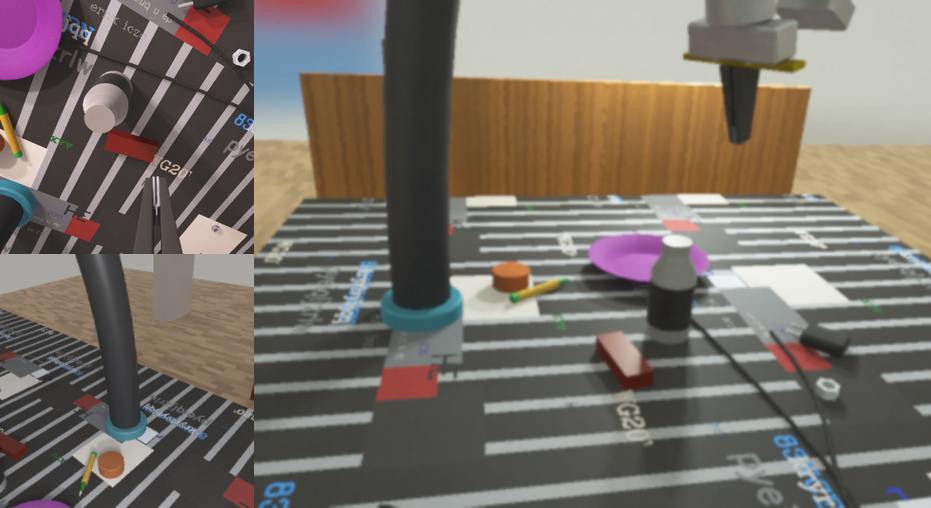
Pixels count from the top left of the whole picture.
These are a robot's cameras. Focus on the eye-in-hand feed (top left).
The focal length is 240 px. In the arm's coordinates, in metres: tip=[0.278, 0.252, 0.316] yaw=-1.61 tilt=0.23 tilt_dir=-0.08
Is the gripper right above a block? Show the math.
Block: pixel (131, 145)
Where the gripper would land: (152, 81)
Gap right in the picture ≈ -0.032 m
Gap up in the picture ≈ -0.091 m
Picture right, in the arm's axes = (cos(yaw), sin(yaw)) = (cos(-1.61), sin(-1.61)) = (-0.039, -0.999)
Picture up, in the arm's axes = (-sin(yaw), cos(yaw)) = (0.999, -0.039)
Move = gap right × picture right + gap up × picture up = -0.032 × (-0.039, -0.999) + (-0.091) × (0.999, -0.039) = (-0.090, 0.036) m
Goal = tip + move = (0.278, 0.252) + (-0.090, 0.036) = (0.188, 0.288) m
Length of the move = √((-0.090)² + 0.036²) = 0.097 m
Lined up (within 0.02 m)? 0.097 ≥ 0.02, so no
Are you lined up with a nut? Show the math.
Nut: pixel (245, 58)
Where the gripper would land: (152, 81)
Gap right in the picture ≈ 0.125 m
Gap up in the picture ≈ 0.029 m
Picture right, in the arm's axes = (cos(yaw), sin(yaw)) = (cos(-1.61), sin(-1.61)) = (-0.039, -0.999)
Picture up, in the arm's axes = (-sin(yaw), cos(yaw)) = (0.999, -0.039)
Move = gap right × picture right + gap up × picture up = 0.125 × (-0.039, -0.999) + 0.029 × (0.999, -0.039) = (0.024, -0.126) m
Goal = tip + move = (0.278, 0.252) + (0.024, -0.126) = (0.302, 0.126) m
Length of the move = √(0.024² + (-0.126)²) = 0.128 m
Lined up (within 0.02 m)? 0.128 ≥ 0.02, so no
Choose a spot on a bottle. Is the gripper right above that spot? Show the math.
Bottle: pixel (107, 101)
Where the gripper would land: (152, 81)
Gap right in the picture ≈ -0.045 m
Gap up in the picture ≈ 0.004 m
Picture right, in the arm's axes = (cos(yaw), sin(yaw)) = (cos(-1.61), sin(-1.61)) = (-0.039, -0.999)
Picture up, in the arm's axes = (-sin(yaw), cos(yaw)) = (0.999, -0.039)
Move = gap right × picture right + gap up × picture up = -0.045 × (-0.039, -0.999) + 0.004 × (0.999, -0.039) = (0.006, 0.045) m
Goal = tip + move = (0.278, 0.252) + (0.006, 0.045) = (0.284, 0.297) m
Length of the move = √(0.006² + 0.045²) = 0.045 m
Lined up (within 0.02 m)? 0.045 ≥ 0.02, so no
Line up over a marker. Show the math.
Marker: pixel (9, 130)
Where the gripper would land: (152, 81)
Gap right in the picture ≈ -0.208 m
Gap up in the picture ≈ -0.064 m
Picture right, in the arm's axes = (cos(yaw), sin(yaw)) = (cos(-1.61), sin(-1.61)) = (-0.039, -0.999)
Picture up, in the arm's axes = (-sin(yaw), cos(yaw)) = (0.999, -0.039)
Move = gap right × picture right + gap up × picture up = -0.208 × (-0.039, -0.999) + (-0.064) × (0.999, -0.039) = (-0.056, 0.210) m
Goal = tip + move = (0.278, 0.252) + (-0.056, 0.210) = (0.222, 0.462) m
Length of the move = √((-0.056)² + 0.210²) = 0.217 m
Lined up to begin with (within 0.02 m)? 0.217 ≥ 0.02, so no
